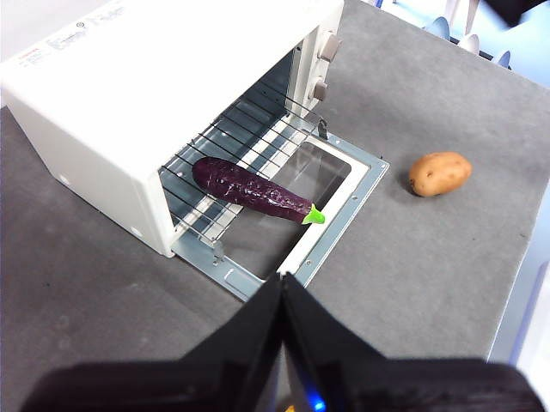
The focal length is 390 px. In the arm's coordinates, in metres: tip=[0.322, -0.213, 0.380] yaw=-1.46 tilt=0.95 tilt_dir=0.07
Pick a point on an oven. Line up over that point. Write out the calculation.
Oven: at (164, 103)
Going straight down, the gripper lands: below the image
Offset right in the image ≈ -0.104 m
Offset up in the image ≈ 0.247 m
Image right, in the arm's axes = (cos(yaw), sin(yaw)) = (cos(-1.46), sin(-1.46)) = (0.111, -0.994)
Image up, in the arm's axes = (-sin(yaw), cos(yaw)) = (0.994, 0.111)
Move = offset right · image right + offset up · image up = -0.104 · (0.111, -0.994) + 0.247 · (0.994, 0.111) = (0.234, 0.131) m
New position = tip + move = (0.322, -0.213) + (0.234, 0.131) = (0.556, -0.082) m
Distance to move = √(0.234² + 0.131²) = 0.268 m
Lined up before moving (within 0.02 m)? 0.268 ≥ 0.02, so no
